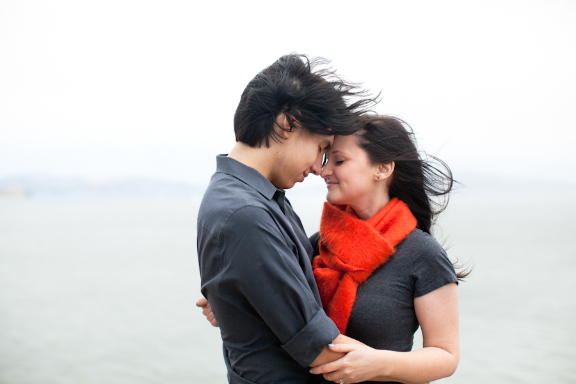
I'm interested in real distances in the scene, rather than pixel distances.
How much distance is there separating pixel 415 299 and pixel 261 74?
927 millimetres

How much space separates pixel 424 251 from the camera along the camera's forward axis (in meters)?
1.44

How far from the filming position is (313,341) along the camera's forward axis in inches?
44.0

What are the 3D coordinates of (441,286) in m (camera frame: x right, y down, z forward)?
(0.51, 0.31, 1.38)

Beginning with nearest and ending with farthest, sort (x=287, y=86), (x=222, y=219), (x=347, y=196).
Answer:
(x=222, y=219), (x=287, y=86), (x=347, y=196)

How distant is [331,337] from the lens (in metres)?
1.14

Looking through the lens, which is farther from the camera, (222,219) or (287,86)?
(287,86)

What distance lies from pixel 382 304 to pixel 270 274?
533 mm

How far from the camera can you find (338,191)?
1.63 meters

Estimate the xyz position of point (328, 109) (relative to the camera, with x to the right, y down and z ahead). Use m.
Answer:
(0.13, -0.27, 1.37)

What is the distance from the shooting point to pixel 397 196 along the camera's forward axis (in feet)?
5.64

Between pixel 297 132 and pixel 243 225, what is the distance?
431mm

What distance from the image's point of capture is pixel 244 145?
1.40 metres

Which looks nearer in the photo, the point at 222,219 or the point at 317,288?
the point at 222,219

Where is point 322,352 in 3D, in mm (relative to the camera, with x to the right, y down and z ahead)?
(97, 449, 1154)

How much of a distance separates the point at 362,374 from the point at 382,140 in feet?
2.74

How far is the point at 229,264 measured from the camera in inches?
43.6

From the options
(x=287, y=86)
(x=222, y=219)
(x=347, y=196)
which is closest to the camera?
(x=222, y=219)

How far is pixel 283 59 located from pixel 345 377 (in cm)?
102

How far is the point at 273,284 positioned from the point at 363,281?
0.52 meters

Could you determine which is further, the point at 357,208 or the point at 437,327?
the point at 357,208

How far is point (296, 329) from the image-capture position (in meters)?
1.11

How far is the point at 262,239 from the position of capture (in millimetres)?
1088
